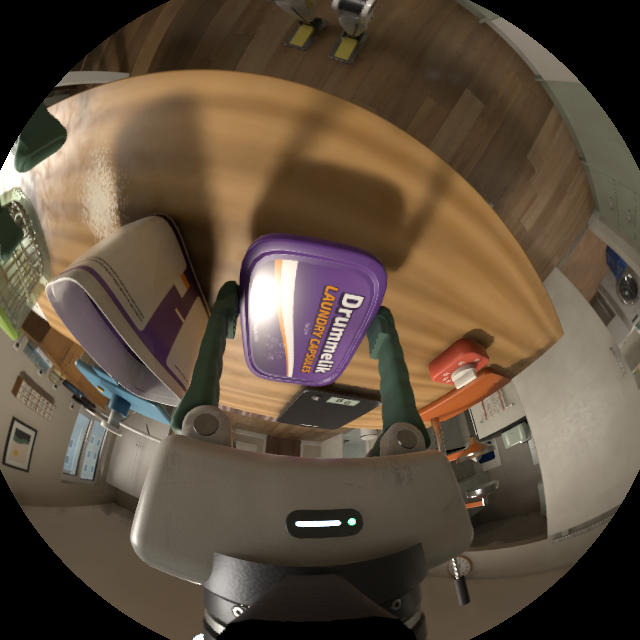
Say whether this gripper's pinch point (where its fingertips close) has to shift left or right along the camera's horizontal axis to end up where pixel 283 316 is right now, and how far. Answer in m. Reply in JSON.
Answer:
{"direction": "left", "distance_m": 0.019}

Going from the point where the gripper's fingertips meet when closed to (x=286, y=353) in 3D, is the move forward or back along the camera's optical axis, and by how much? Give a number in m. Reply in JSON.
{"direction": "forward", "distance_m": 0.031}

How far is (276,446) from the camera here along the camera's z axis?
3968 mm

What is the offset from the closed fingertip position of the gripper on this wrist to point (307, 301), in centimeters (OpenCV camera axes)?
(0.2, -0.6, -1.7)

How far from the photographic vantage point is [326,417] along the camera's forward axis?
0.445 m

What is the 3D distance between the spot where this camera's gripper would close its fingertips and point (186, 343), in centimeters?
12.5

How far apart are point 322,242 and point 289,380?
0.568 feet

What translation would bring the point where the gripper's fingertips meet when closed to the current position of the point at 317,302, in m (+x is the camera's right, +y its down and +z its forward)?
(0.009, -0.005, -0.016)

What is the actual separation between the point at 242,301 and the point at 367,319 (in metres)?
0.101

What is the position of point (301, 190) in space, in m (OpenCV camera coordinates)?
(-0.015, -0.102, 0.146)

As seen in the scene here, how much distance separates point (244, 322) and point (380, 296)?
0.371 ft

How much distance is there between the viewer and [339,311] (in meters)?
0.167

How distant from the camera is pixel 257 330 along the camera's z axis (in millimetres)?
183

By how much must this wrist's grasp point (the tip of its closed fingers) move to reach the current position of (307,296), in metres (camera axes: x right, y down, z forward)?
(0.002, -0.009, -0.020)

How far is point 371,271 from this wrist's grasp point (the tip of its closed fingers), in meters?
0.064

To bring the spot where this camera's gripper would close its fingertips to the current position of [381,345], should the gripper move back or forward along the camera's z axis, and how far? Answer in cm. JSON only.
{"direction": "back", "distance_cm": 2.6}

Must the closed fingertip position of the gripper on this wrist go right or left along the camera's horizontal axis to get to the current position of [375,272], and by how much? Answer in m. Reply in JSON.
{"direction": "right", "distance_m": 0.049}

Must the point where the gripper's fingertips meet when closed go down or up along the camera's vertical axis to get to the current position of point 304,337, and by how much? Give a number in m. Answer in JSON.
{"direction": "down", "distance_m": 0.024}

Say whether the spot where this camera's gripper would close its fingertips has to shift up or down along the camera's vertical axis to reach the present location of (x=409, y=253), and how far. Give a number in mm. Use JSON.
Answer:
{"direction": "up", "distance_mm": 55}

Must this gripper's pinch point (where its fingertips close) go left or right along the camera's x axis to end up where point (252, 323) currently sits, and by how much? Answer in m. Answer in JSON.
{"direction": "left", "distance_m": 0.047}
